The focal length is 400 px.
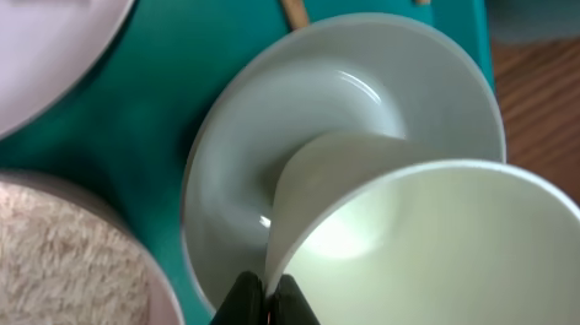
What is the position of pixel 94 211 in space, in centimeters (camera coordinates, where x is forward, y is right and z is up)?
(14.1, -7.1, -1.8)

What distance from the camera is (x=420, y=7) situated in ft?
0.59

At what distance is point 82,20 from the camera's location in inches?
5.01

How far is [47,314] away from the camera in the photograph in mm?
147

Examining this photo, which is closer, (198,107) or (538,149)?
(198,107)

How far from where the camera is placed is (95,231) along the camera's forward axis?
146 mm

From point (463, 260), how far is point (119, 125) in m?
0.13

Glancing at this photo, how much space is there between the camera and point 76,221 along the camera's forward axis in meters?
0.14

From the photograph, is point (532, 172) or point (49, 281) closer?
point (49, 281)

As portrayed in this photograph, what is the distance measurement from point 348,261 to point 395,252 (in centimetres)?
1.8

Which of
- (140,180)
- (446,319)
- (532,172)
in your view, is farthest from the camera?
(532,172)

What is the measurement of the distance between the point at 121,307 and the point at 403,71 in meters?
0.14

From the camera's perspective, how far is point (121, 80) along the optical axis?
0.14 m

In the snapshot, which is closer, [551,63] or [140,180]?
[140,180]

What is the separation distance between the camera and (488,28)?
194mm

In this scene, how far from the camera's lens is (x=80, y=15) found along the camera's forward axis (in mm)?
127

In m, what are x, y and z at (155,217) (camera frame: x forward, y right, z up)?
(0.159, -0.055, -0.022)

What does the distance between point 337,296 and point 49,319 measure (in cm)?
10.9

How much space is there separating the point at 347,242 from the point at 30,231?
117mm

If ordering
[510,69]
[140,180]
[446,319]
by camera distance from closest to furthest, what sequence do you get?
[446,319], [140,180], [510,69]

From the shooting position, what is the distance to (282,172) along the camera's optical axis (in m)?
0.17

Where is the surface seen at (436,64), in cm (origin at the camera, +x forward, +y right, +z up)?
(14.4, 5.2, 3.5)
